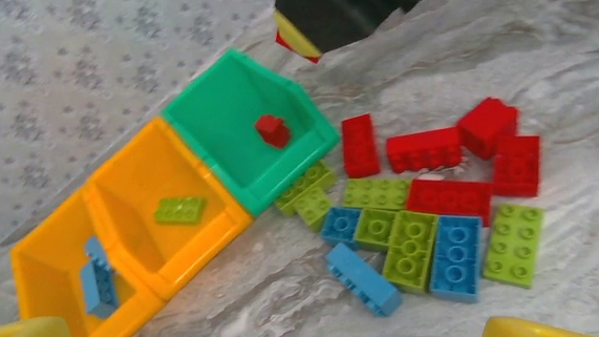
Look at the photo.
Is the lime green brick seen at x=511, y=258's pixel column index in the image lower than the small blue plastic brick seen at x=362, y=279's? no
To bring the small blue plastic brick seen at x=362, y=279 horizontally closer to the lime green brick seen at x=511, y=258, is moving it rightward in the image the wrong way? no
